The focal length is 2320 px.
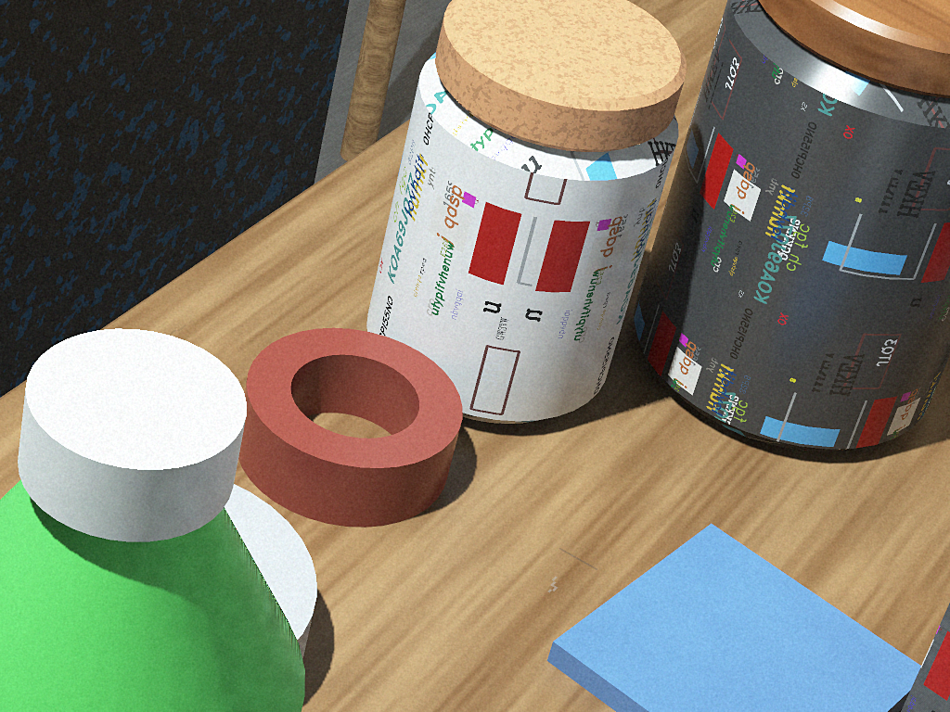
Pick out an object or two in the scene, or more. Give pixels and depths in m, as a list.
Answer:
- jar [528,198]: 0.553 m

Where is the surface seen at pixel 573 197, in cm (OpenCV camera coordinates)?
(2.4, -3.8, 55.3)

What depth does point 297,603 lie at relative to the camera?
1.666ft

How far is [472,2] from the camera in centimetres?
56.6

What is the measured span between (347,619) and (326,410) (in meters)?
0.074

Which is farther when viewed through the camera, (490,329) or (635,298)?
(635,298)

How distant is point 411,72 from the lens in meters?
2.053

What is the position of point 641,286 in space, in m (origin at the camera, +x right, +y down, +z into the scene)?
(0.046, -0.019, 0.640)

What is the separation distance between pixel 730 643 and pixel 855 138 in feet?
0.407

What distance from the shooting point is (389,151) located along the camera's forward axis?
69.5 cm

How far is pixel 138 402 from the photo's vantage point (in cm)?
31.5

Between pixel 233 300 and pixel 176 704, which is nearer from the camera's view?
pixel 176 704

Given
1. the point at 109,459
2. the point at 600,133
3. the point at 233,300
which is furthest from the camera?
the point at 233,300

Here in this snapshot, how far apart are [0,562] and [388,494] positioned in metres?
0.237

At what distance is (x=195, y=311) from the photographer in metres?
0.614

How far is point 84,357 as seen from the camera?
12.63 inches

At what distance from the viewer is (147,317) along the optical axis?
60.8 centimetres

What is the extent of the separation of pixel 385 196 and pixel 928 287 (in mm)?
169
